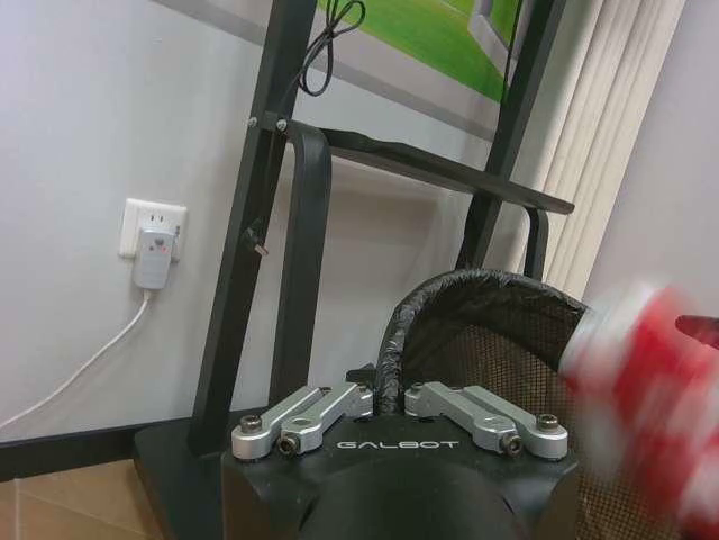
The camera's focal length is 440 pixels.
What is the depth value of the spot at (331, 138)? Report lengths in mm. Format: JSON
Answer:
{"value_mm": 502}
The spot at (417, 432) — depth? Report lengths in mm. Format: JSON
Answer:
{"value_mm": 151}
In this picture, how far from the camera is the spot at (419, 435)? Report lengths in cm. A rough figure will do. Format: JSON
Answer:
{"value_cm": 15}
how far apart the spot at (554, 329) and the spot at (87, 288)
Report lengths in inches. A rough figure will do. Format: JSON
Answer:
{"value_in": 24}
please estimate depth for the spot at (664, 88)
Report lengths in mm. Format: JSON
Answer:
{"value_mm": 1102}
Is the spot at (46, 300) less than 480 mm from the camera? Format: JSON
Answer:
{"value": false}
